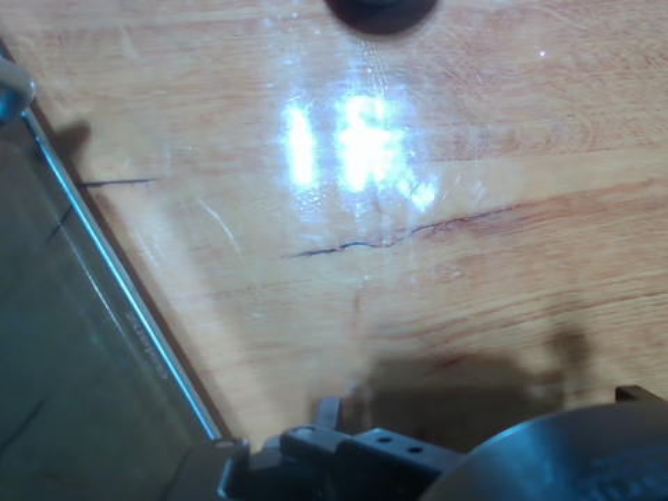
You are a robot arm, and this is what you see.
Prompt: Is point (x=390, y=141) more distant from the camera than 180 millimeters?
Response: Yep

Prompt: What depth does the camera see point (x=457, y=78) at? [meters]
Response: I'd estimate 0.419 meters.

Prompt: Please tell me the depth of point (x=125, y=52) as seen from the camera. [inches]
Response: 17.0 inches from the camera.

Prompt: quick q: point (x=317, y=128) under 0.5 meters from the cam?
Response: Yep

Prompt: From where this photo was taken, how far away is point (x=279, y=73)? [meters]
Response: It's 0.426 meters away.

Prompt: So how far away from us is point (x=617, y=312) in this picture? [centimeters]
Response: Roughly 41.6 centimeters from the viewpoint.

